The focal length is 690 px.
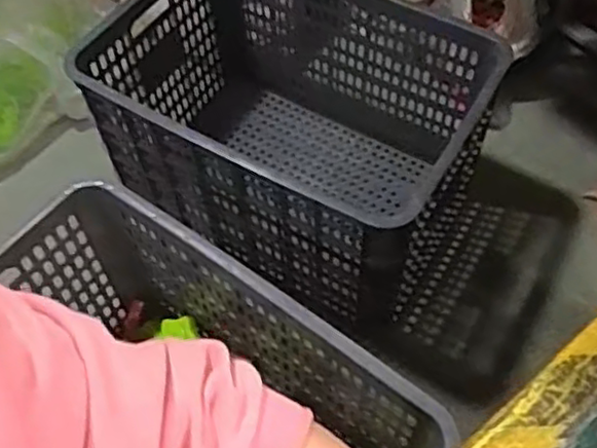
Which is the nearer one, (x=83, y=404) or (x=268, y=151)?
(x=83, y=404)

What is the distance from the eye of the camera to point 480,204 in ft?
4.54

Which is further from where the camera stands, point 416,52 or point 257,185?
point 416,52

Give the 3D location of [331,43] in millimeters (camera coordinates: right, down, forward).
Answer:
(68, -370, 1399)

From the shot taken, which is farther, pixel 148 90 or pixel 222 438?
pixel 148 90

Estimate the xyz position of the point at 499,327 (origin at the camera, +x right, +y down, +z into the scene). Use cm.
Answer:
(36.9, 18.8, 127.2)

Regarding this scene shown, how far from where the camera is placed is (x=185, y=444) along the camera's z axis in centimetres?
33.5

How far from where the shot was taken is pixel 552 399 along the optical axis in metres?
0.46

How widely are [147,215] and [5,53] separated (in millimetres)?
594

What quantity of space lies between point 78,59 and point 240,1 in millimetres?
437

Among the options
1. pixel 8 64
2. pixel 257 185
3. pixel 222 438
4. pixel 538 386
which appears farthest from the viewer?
pixel 8 64

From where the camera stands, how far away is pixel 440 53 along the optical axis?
119.6cm

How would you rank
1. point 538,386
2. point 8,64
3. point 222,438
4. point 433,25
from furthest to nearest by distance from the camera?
point 8,64 > point 433,25 > point 538,386 > point 222,438

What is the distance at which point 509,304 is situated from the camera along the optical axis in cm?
129.1

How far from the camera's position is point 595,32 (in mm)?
1632

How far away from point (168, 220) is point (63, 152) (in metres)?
0.58

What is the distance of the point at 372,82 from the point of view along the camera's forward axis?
134.5 centimetres

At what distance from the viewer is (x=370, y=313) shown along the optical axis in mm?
1269

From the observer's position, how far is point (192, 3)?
126.4cm

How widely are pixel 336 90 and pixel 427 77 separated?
0.759 ft

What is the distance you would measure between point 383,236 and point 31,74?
0.80 m

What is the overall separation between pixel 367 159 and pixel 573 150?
43.9cm

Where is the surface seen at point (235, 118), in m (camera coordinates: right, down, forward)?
(-0.136, -0.231, 1.509)
